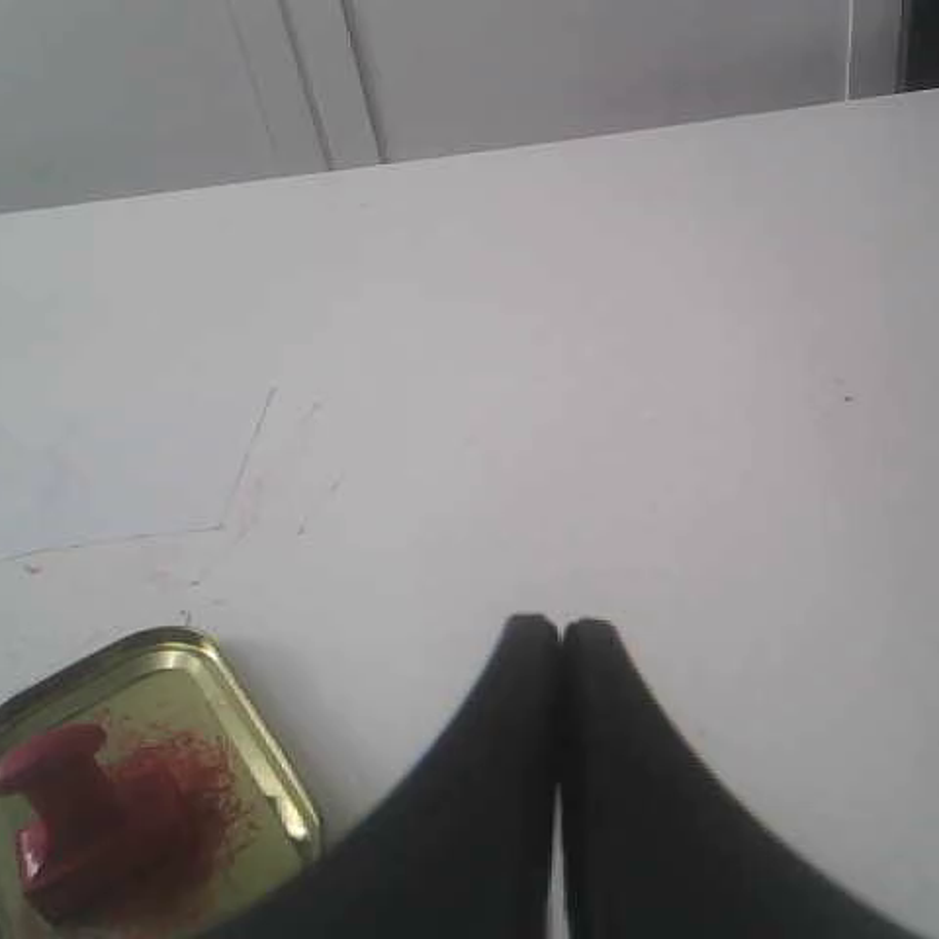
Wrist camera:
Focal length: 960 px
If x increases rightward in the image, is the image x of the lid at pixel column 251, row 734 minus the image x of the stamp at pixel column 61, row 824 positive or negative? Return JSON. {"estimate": "positive"}
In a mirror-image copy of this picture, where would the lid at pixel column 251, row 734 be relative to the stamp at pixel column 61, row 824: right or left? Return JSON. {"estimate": "left"}
